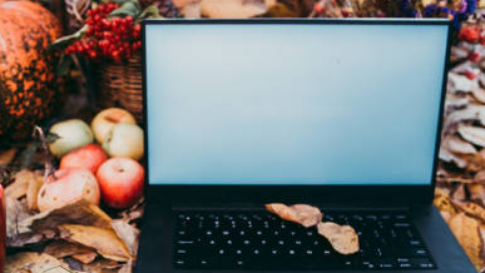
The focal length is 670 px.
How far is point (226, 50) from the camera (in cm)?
70.4
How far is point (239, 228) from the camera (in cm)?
69.5
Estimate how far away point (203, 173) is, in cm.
73.5
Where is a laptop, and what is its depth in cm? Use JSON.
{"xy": [295, 154], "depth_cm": 72.9}
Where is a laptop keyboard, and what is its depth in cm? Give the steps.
Position in the image: (293, 243)
Endpoints: (176, 241), (424, 246)
Apparent size = √((424 - 176)² + (246 - 241)²) = 248 px
Real size ≈ 25.2 cm
Depth = focal length · real size / apparent size = 670 · 25.2 / 248 = 68.1 cm
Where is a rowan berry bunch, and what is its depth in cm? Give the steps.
Position in the image: (108, 35)
Endpoints: (64, 50), (140, 26)
Apparent size = √((140 - 64)² + (50 - 26)²) = 80 px
Real size ≈ 10.2 cm
Depth = focal length · real size / apparent size = 670 · 10.2 / 80 = 85.4 cm
